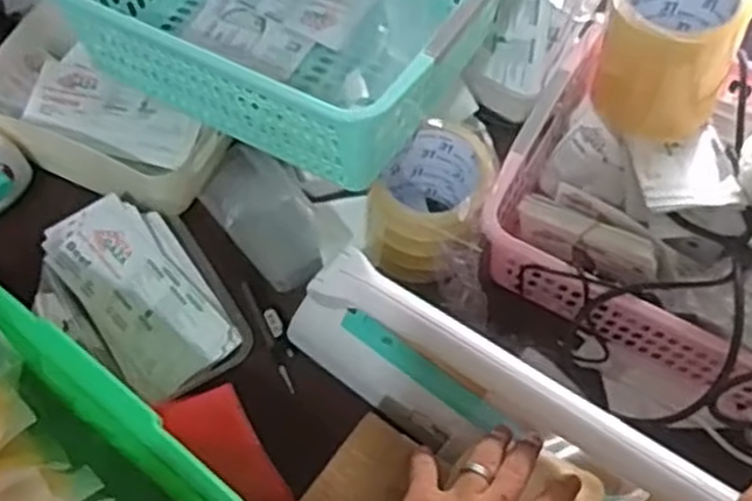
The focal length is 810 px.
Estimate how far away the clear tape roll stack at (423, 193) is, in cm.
66.2
